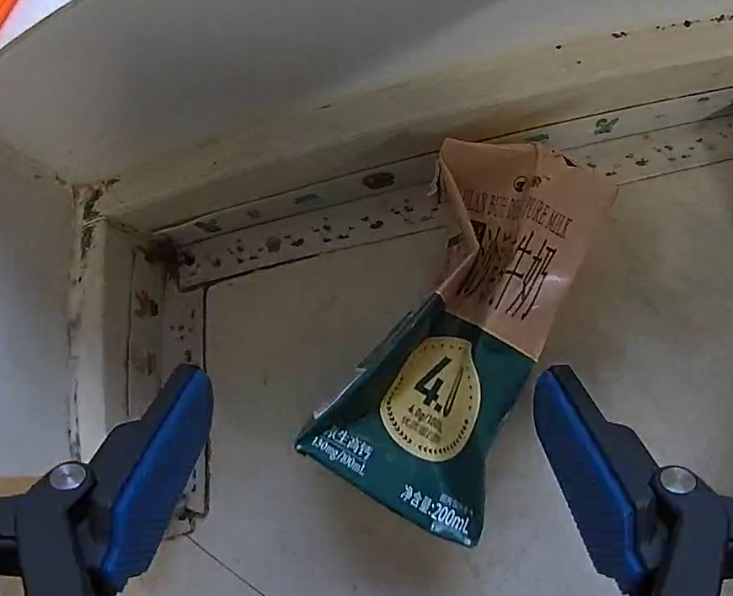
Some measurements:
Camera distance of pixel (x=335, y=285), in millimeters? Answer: 181mm
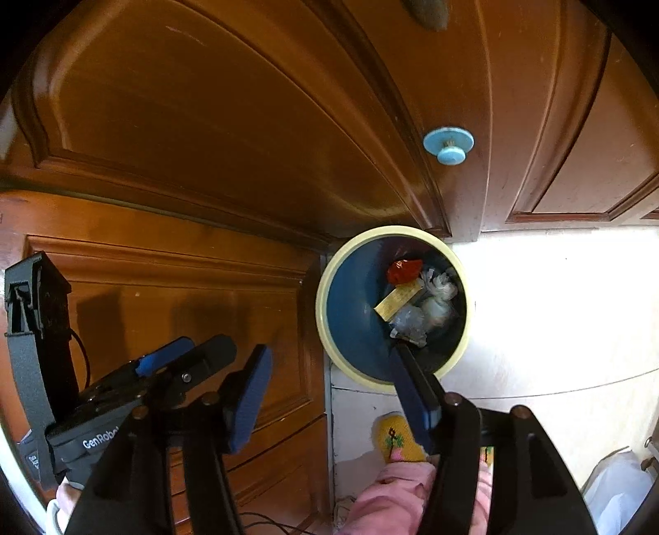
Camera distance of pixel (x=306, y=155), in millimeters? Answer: 185mm
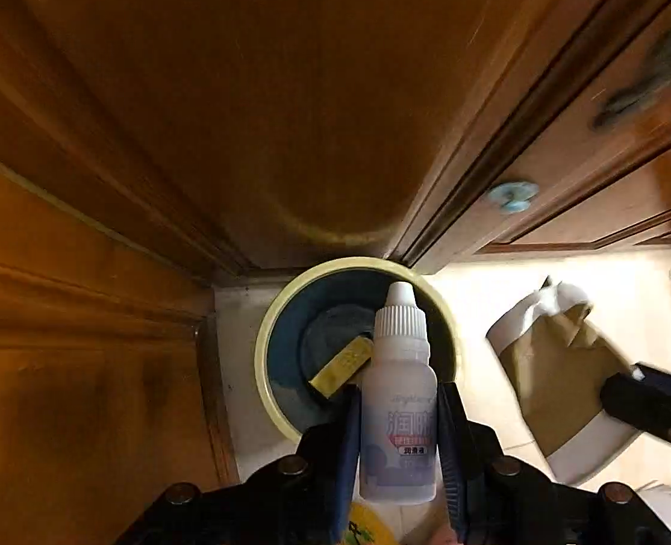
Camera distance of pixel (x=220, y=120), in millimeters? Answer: 179mm
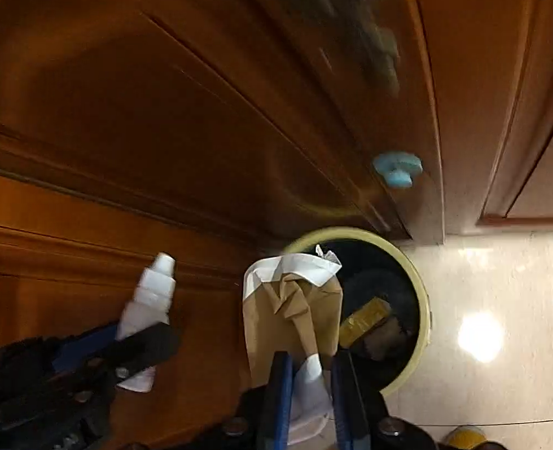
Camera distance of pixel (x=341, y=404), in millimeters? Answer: 87mm
